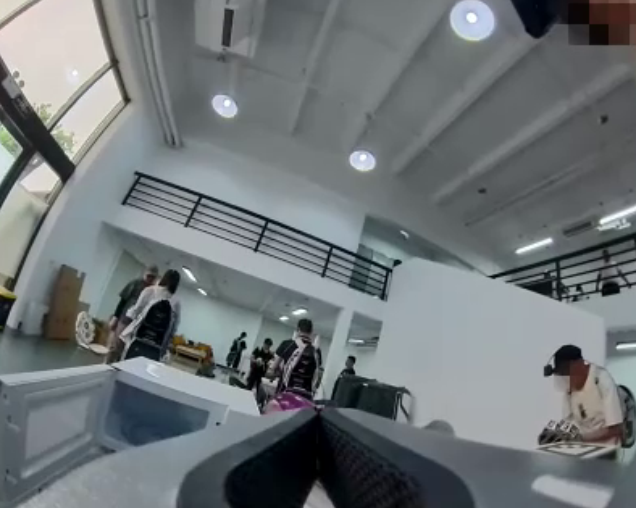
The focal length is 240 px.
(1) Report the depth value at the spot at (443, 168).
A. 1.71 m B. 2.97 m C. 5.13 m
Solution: C. 5.13 m
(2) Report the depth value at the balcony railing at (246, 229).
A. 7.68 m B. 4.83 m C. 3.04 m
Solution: B. 4.83 m
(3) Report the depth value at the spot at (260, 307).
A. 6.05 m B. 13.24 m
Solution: A. 6.05 m
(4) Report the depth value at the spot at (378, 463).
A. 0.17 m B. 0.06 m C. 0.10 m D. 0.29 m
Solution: B. 0.06 m
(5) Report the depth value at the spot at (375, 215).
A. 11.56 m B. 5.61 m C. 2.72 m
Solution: B. 5.61 m
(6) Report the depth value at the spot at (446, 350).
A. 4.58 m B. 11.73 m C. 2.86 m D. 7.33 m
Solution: C. 2.86 m
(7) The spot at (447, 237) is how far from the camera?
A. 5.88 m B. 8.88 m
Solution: A. 5.88 m
